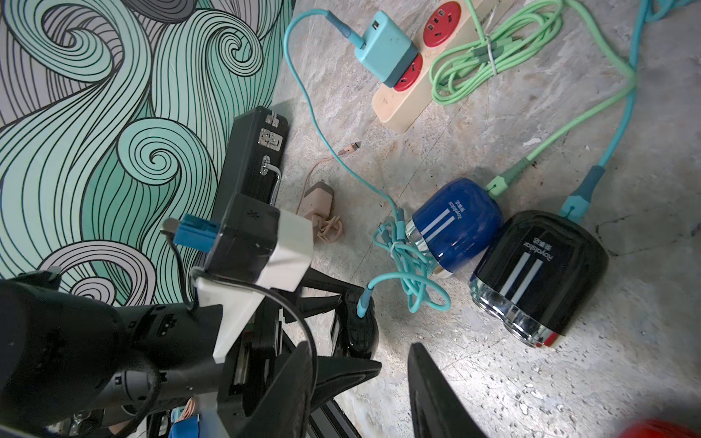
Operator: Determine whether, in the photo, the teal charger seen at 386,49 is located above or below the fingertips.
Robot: Above
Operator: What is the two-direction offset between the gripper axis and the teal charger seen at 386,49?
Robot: Right: 2.4cm, then up: 11.5cm
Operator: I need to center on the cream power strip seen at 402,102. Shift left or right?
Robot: Right
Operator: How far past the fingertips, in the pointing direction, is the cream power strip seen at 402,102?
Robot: 20.7cm
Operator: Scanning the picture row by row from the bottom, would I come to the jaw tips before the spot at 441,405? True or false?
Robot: False
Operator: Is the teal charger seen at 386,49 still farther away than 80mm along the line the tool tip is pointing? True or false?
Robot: True
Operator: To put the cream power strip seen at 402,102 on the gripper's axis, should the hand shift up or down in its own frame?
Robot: Up
